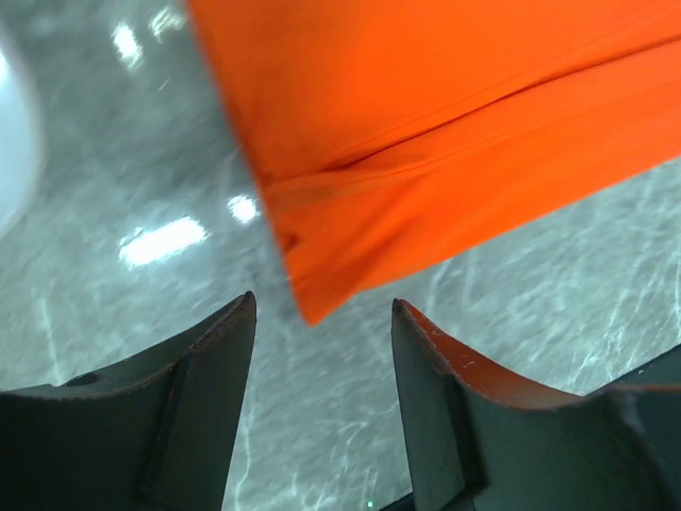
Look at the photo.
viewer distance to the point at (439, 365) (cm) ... 9
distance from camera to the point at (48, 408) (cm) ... 5
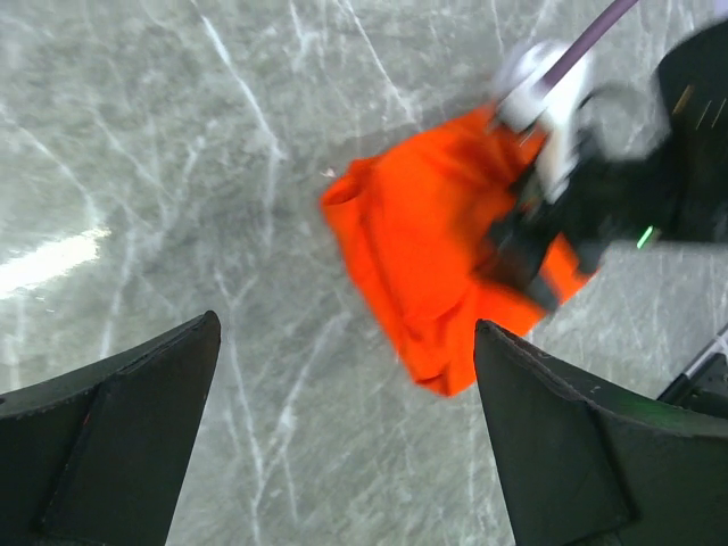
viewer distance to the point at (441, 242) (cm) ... 36
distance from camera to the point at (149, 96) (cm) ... 28
